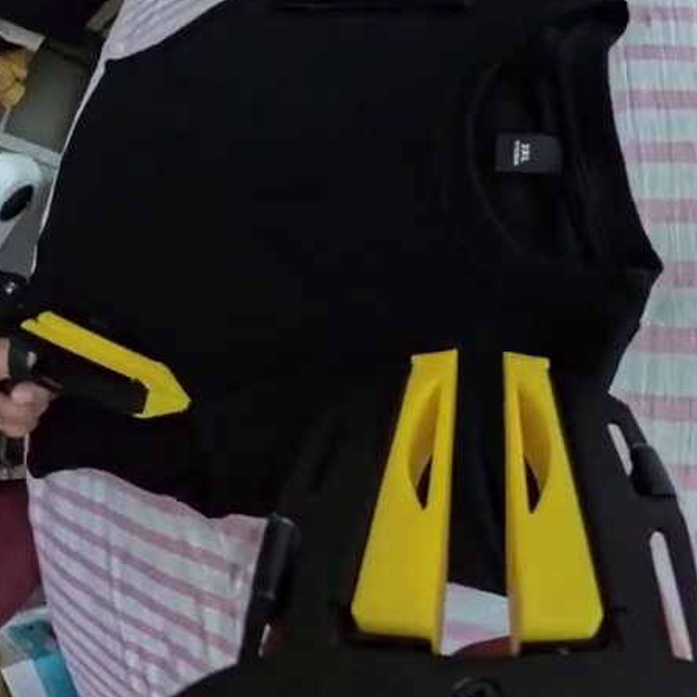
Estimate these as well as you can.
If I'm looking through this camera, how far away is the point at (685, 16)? 21.0 cm.
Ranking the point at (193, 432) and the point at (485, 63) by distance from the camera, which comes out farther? The point at (193, 432).
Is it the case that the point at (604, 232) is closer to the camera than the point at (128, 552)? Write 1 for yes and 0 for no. 1
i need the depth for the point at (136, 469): 46.7 cm.
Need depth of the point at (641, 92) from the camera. 23.2 cm.
